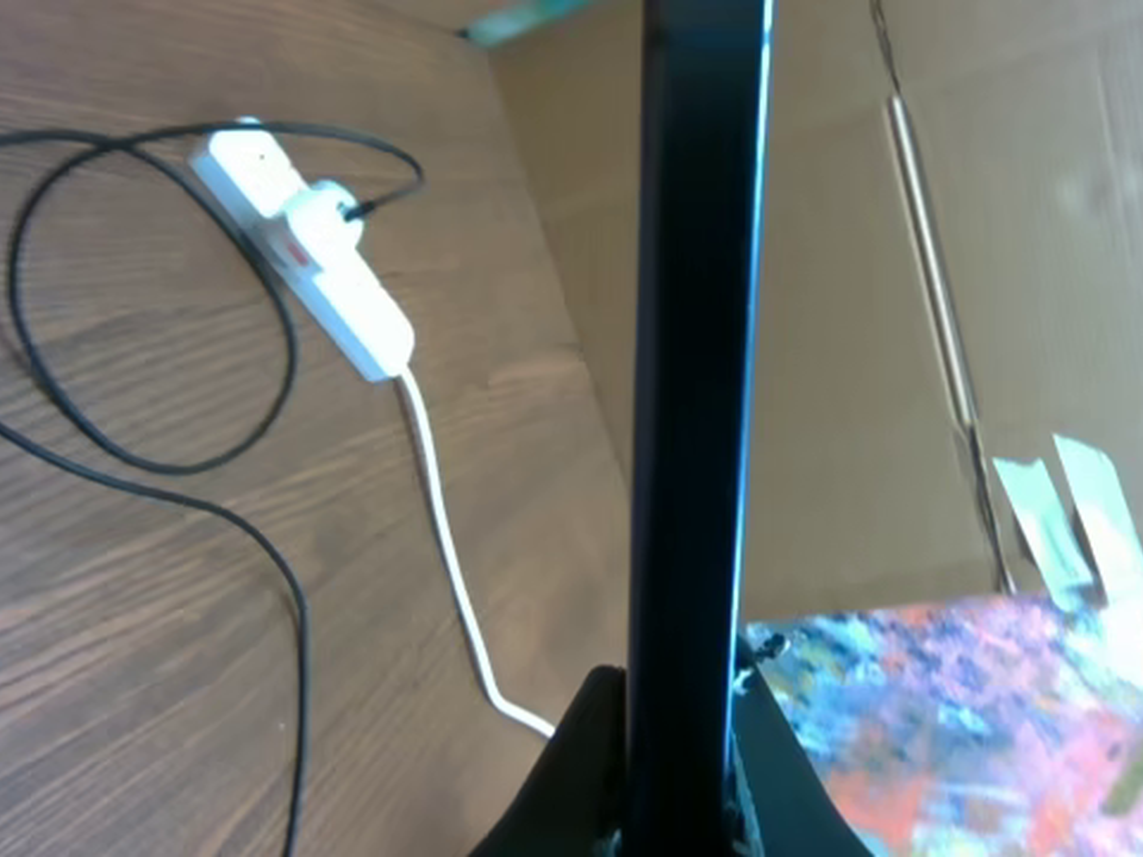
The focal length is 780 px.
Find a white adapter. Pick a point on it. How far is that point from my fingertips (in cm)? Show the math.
Where the fingertips would meet: at (634, 703), depth ≈ 9.5 cm
White adapter: at (289, 215), depth ≈ 50.7 cm
Forward = object depth - fingertip depth = 50.7 - 9.5 = 41.2 cm
Right of the fingertips ≈ -23.1 cm
Down from the fingertips ≈ -17.4 cm
Straight-line distance = √(forward² + right² + down²) = √(41.2² + (-23.1)² + (-17.4)²) = 50.3 cm
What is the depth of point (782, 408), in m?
0.963
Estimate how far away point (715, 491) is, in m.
0.067
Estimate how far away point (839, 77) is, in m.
0.848
